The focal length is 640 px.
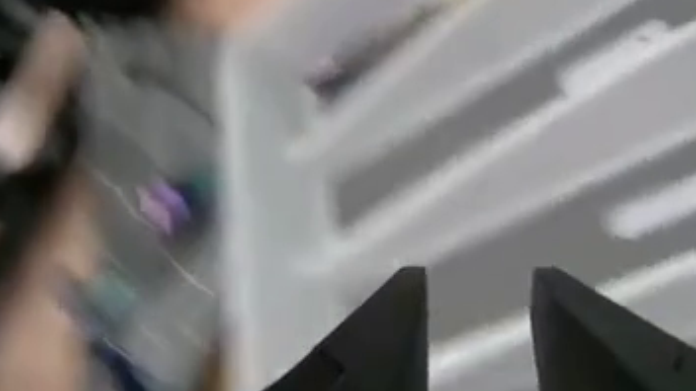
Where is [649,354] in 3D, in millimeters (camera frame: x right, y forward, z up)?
(33, 67, -18)

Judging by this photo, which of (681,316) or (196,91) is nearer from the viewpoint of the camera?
(681,316)

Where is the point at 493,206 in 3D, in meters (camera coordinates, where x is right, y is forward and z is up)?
(0.059, 0.255, -0.004)

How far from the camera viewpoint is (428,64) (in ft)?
0.931

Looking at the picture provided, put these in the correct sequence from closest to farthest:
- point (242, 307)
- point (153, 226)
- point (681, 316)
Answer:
point (681, 316) < point (242, 307) < point (153, 226)

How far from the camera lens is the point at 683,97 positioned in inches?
8.27

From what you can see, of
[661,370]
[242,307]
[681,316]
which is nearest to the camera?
[661,370]

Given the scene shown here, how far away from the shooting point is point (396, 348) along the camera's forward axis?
0.071 meters

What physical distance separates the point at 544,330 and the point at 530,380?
0.480ft

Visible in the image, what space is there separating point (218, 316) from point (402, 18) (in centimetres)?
18.4

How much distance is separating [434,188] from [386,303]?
196 millimetres

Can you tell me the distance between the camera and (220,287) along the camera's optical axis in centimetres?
36.0

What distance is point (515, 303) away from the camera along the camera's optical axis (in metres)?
0.238

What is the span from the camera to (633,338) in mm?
71

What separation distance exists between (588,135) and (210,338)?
0.224 m

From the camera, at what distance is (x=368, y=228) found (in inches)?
11.77

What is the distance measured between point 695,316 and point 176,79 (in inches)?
14.46

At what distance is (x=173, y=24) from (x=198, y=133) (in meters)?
0.122

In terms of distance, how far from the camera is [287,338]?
0.283 m

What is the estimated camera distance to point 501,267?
246 mm

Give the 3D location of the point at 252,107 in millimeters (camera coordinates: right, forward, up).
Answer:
(-46, 318, 43)

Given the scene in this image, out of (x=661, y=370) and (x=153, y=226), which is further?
(x=153, y=226)
